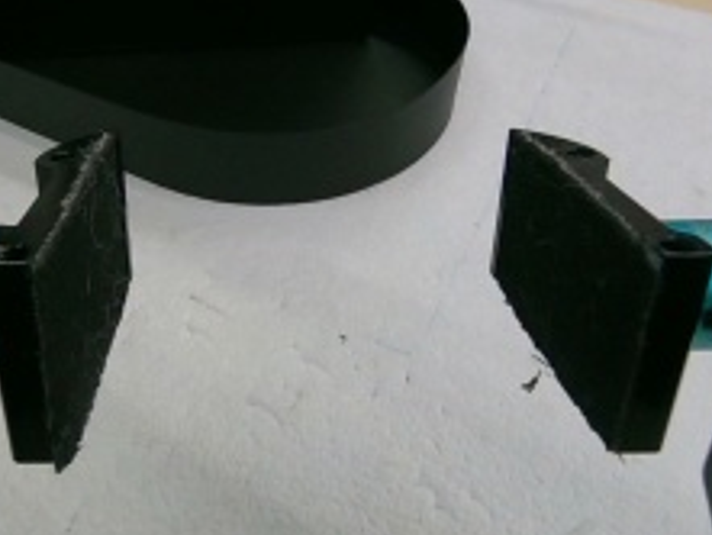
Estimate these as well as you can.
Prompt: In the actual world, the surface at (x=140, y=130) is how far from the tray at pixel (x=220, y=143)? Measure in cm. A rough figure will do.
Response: About 3 cm.

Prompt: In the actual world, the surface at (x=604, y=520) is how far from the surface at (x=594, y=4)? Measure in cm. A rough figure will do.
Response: About 26 cm.

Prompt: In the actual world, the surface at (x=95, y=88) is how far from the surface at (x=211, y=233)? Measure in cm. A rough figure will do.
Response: About 10 cm.

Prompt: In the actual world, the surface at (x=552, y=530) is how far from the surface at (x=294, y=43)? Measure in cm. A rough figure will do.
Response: About 22 cm.

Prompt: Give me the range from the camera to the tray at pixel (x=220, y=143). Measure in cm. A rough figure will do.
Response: About 21 cm.

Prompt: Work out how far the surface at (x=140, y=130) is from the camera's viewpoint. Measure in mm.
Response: About 217 mm.

